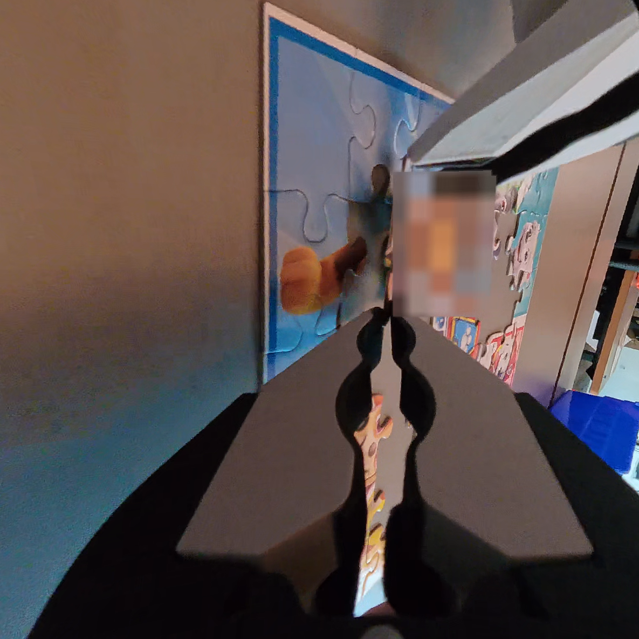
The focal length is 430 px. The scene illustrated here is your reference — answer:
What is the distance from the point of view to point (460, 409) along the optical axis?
8.6 centimetres

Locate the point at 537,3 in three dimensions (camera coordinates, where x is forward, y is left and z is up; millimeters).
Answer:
(113, -58, 82)

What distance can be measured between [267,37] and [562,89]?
0.073m

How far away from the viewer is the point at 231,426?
0.088 meters

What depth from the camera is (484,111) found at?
0.117 meters

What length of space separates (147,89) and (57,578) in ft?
0.323

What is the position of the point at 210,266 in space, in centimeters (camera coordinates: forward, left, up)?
(10.7, 2.4, 1.1)

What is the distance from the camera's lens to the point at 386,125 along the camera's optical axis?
0.462 feet

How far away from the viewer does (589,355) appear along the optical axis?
5.802ft

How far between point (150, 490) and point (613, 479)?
7.9cm

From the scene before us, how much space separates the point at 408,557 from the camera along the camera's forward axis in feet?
0.681

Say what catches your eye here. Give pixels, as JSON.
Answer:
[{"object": "blue bin", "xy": [592, 428]}]

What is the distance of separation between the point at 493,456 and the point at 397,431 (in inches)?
5.06

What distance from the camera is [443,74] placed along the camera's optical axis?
0.520 feet

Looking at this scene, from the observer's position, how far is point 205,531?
68 millimetres

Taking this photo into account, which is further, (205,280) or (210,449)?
(205,280)
